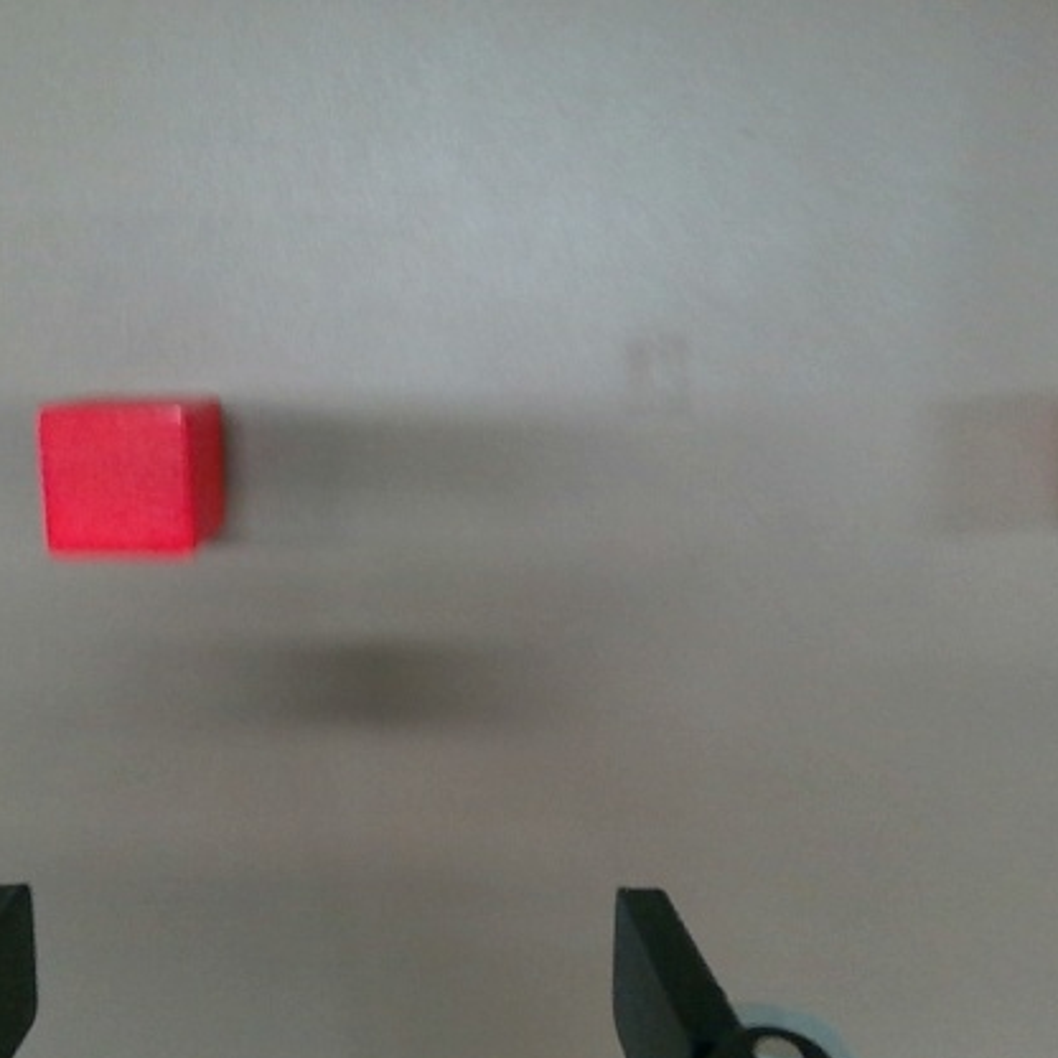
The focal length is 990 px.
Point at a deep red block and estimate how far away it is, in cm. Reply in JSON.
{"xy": [130, 464], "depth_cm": 31.7}
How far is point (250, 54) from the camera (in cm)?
32.8
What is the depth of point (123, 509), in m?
0.320
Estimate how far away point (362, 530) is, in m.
0.365
